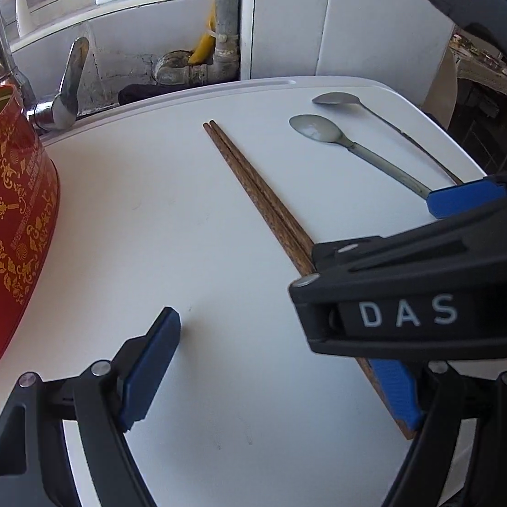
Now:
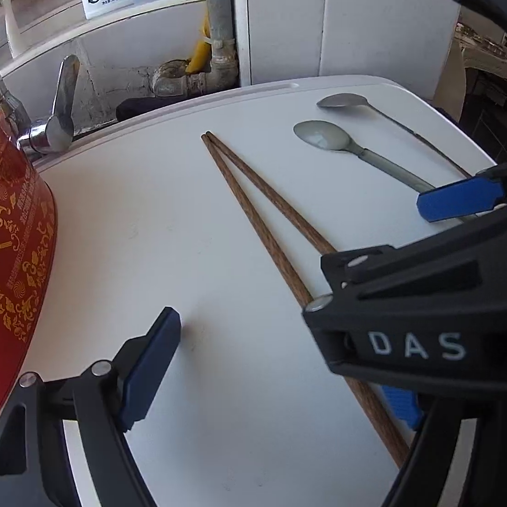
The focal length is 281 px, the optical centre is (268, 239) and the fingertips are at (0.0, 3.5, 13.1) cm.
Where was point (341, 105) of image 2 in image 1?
[335, 102]
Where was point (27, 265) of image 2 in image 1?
[31, 229]
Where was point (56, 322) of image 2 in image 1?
[55, 287]
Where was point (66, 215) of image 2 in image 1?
[68, 189]
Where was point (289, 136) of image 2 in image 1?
[285, 127]
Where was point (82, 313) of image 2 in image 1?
[82, 279]
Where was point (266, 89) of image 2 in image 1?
[265, 84]
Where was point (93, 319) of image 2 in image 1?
[93, 285]
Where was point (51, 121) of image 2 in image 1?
[57, 99]
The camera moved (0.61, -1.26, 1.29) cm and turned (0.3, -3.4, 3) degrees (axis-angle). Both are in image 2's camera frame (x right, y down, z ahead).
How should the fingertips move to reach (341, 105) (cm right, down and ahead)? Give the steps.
Match in image 1: (335, 102)
Lens distortion: too large to triangulate
Estimated depth ≈ 21.8 cm
Right of the camera ≈ 6.3 cm
Down from the camera ≈ -11.7 cm
Offset = (right, down, depth) - fingertips = (6.3, -11.7, 21.8) - (0.0, 3.5, 13.1) = (6.3, -15.2, 8.7) cm
If I closed now, would that point be between the fingertips? no
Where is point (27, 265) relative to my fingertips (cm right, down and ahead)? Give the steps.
Match in image 1: (31, 229)
Lens distortion: too large to triangulate
Estimated depth ≈ 11.9 cm
Right of the camera ≈ -14.2 cm
Down from the camera ≈ 1.5 cm
Offset = (right, down, depth) - fingertips = (-14.2, 1.5, 11.9) - (0.0, 3.5, 13.1) = (-14.2, -2.0, -1.2) cm
If I closed now, would that point be between the fingertips? no
